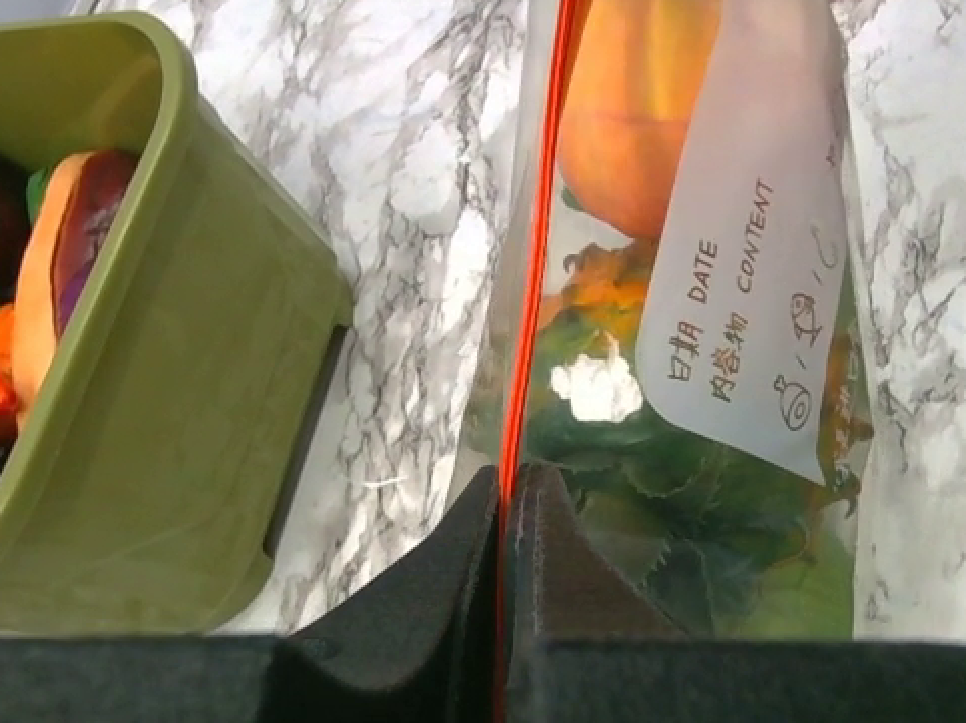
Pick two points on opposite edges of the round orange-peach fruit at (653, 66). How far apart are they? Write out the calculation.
Physical size ≈ 2.7 cm
Edge pixels: (576, 44), (702, 80)
Apparent size = sqrt((702 - 576)^2 + (80 - 44)^2) = 131 px
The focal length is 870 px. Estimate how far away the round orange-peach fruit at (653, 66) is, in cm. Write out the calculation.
Distance from the camera = focal length * physical size / apparent size = 870 * 2.7 / 131 = 17.9 cm
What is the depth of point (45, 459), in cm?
29.2
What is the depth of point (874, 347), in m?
0.377
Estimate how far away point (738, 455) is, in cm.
17.0
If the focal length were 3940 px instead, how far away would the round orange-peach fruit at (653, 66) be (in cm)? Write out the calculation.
Distance from the camera = focal length * physical size / apparent size = 3940 * 2.7 / 131 = 81.2 cm
